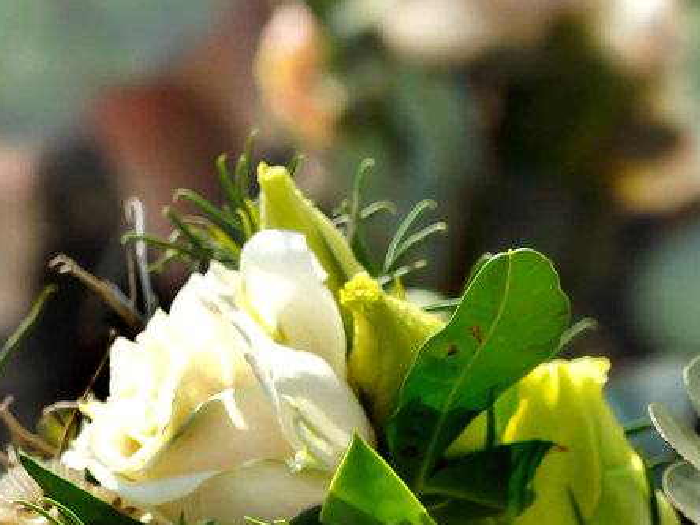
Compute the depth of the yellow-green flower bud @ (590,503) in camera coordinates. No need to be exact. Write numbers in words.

Fifty-five centimetres.

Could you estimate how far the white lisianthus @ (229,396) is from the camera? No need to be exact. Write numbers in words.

Fifty-one centimetres.

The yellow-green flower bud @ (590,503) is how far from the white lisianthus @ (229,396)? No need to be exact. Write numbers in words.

Seven centimetres.

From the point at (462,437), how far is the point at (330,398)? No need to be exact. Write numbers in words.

Three centimetres.

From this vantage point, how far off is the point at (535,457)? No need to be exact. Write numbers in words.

Fifty-three centimetres.

